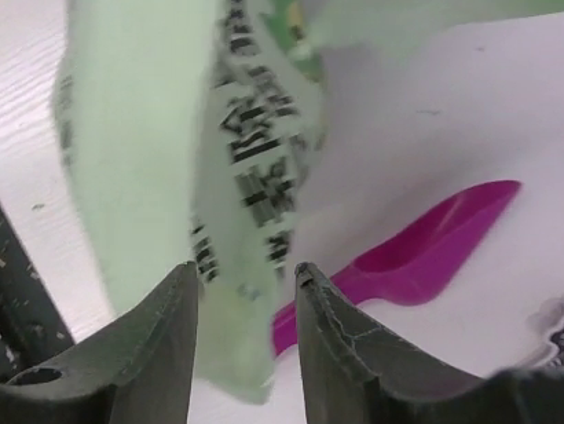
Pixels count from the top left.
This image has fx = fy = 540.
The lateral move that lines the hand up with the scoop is 10 centimetres right.
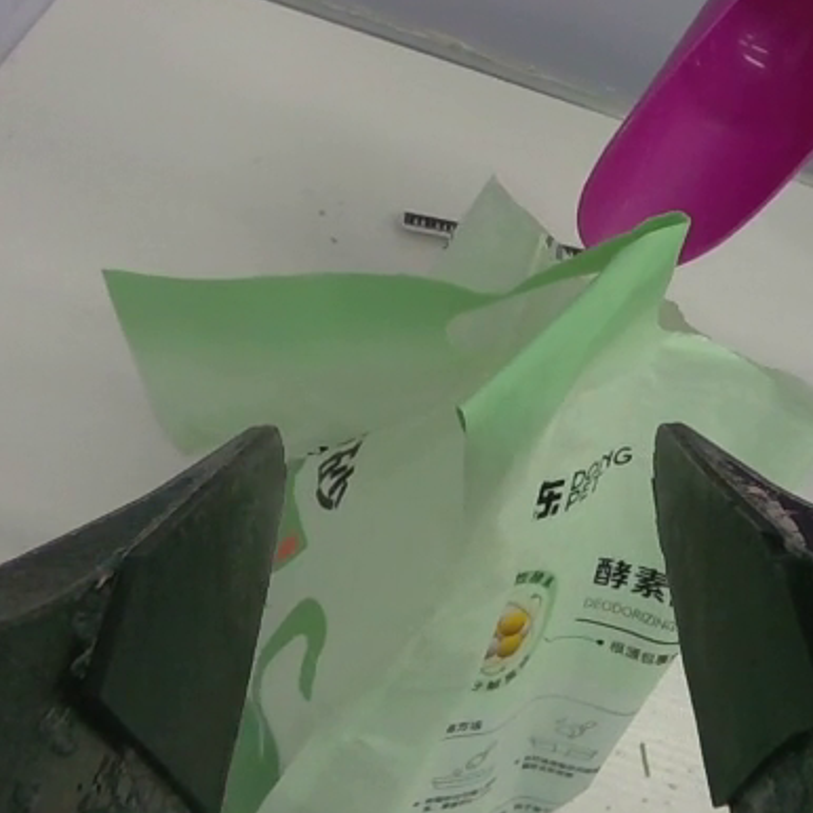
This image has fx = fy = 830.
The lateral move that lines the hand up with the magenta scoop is 10 centimetres right.
